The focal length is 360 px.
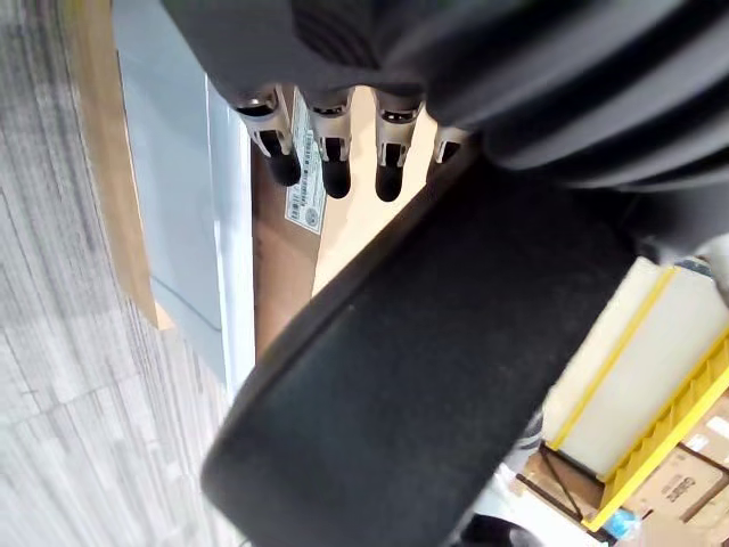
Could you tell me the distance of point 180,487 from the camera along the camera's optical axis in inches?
44.98

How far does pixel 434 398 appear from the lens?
0.227 feet

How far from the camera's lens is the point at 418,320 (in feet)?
0.241

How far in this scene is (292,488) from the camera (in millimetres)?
62

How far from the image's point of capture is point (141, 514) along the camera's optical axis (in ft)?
3.468

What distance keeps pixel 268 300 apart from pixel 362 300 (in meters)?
0.330

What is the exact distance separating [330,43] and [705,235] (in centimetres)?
8.4

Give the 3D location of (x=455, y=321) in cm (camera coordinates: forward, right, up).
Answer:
(7.6, 1.8, -0.6)

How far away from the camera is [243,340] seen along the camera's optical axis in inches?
15.40

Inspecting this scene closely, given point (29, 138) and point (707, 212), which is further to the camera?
point (29, 138)

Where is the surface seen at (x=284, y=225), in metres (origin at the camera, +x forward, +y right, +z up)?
(0.333, -0.083, 0.065)

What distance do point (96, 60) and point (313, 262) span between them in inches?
16.34

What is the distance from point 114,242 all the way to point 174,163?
13.40 inches

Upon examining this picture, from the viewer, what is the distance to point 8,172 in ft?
1.701

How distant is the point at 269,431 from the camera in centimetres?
6.4

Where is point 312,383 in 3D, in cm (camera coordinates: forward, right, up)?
(6.5, -1.1, -1.6)

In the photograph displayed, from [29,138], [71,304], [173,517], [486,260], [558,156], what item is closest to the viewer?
[558,156]

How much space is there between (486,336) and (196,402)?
114.1 centimetres

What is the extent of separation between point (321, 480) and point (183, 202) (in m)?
0.432

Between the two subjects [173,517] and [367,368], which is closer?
[367,368]

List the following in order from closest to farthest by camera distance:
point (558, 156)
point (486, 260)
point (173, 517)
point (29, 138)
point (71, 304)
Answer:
point (558, 156) < point (486, 260) < point (29, 138) < point (71, 304) < point (173, 517)

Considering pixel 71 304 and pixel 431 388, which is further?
pixel 71 304

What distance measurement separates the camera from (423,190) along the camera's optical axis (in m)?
0.090
